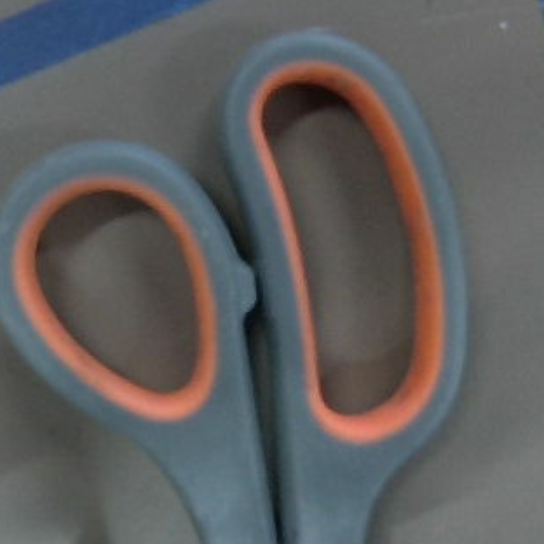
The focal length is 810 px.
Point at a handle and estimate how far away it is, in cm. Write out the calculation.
Location: (339, 457)
Edges: (271, 345), (464, 317)
Apparent span = √((464 − 271)² + (345 − 317)²) = 195 px
True span ≈ 3.5 cm
Distance = focal length × true span ÷ apparent span = 810 × 3.5 ÷ 195 = 14.5 cm
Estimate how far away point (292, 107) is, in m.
0.14
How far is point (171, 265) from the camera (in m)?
0.14
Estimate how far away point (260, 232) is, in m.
0.14
